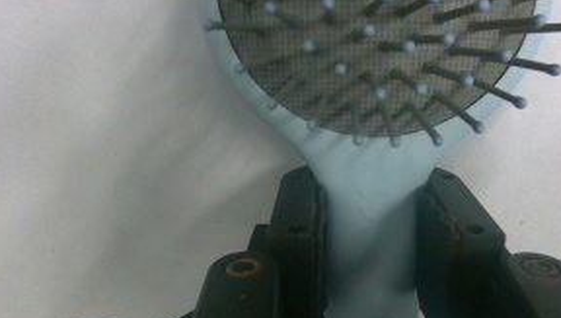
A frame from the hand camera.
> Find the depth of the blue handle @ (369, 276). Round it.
9 cm
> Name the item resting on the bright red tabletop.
The surface isn't red; it's white or pale grey, with a hairbrush above it.
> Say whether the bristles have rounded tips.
Yes, they have small ball tips.
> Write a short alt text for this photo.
A black gripper holds a light blue hairbrush by its handle over a white surface.
